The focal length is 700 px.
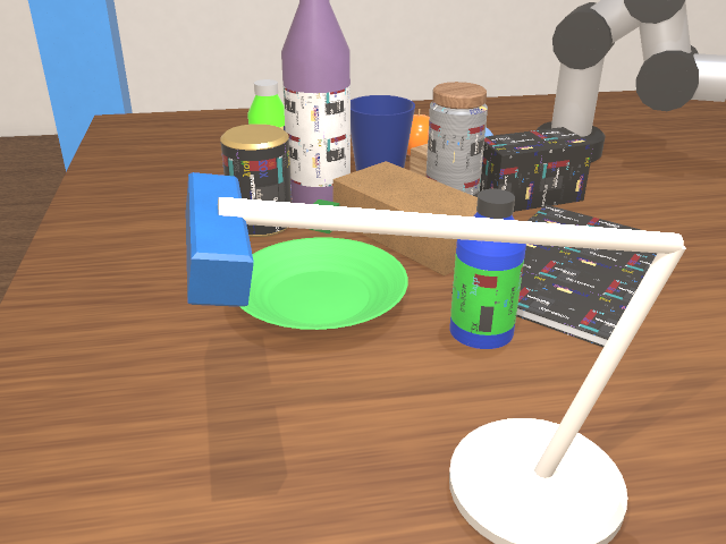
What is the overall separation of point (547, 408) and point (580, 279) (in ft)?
0.64

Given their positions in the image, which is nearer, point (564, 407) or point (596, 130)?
point (564, 407)

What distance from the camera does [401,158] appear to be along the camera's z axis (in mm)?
911

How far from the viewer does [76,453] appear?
501 millimetres

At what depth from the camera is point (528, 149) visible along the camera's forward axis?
2.706ft

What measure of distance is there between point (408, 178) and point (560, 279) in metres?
0.21

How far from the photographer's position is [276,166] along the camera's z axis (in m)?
0.76

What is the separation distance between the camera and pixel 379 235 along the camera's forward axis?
0.78 meters

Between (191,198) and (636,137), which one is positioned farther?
(636,137)

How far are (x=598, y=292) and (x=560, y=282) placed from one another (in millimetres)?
37

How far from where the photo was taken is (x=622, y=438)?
518 mm

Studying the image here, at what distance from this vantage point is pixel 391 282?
67.6cm

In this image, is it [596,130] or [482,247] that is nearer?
[482,247]

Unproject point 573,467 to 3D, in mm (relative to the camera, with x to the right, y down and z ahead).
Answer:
(141, 131, 469)

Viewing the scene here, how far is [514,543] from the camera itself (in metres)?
0.42

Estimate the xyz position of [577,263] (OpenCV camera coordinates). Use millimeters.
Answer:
(222, -9, 723)

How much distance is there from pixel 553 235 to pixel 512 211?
0.676ft
